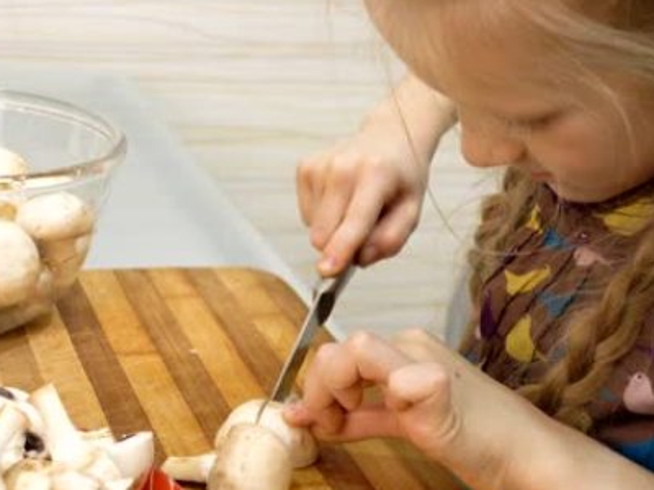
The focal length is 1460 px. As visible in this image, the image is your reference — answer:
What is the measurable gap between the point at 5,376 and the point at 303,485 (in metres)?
0.21

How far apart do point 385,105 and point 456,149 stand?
65 cm

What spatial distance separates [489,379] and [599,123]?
0.53 feet

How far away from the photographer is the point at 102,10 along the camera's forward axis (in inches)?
56.8

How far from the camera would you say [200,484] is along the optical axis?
2.54ft

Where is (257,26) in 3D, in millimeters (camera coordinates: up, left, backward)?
(226, 72, -1522)

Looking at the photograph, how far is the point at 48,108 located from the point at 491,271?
34 cm

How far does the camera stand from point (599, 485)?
2.53 feet

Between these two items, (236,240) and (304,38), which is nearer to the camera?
(236,240)

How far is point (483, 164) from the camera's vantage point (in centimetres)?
77

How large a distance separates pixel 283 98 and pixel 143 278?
58cm

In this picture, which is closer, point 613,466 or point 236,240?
point 613,466

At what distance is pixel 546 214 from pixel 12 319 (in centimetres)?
36

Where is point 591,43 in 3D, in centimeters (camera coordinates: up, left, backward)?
(9, -12, -70)

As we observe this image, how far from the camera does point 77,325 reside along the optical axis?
0.96 meters

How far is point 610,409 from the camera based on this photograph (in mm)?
859

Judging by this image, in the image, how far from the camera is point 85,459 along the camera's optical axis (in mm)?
694

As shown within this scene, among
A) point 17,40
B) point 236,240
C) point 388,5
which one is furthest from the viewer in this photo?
point 17,40

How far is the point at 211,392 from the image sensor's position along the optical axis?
0.88 m

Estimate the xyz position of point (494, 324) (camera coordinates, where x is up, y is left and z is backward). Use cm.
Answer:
(-5, -11, -98)

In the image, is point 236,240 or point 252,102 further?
point 252,102

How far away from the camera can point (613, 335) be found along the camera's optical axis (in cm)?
85

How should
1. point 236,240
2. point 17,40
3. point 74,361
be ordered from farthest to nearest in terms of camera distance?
1. point 17,40
2. point 236,240
3. point 74,361
